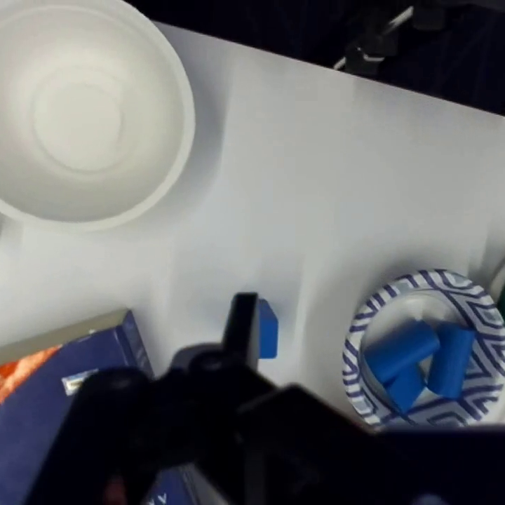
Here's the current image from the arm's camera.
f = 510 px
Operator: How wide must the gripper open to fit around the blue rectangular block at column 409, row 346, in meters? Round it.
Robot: 0.03
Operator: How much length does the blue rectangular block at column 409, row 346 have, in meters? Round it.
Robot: 0.06
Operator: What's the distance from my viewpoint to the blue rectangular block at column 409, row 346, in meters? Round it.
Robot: 0.44
